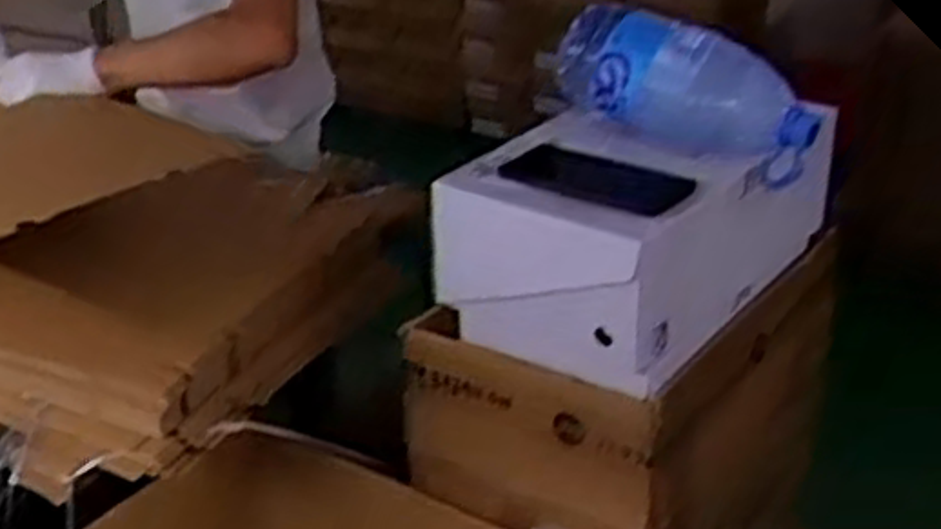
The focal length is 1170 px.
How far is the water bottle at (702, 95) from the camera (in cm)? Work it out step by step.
Edges: (565, 32), (813, 145)
Actual size: about 25.0 cm
Size in the image = sqrt((813 - 565)^2 + (145 - 32)^2) = 273 px
Depth = focal length * actual size / size in the image = 1170 * 25.0 / 273 = 107.1 cm
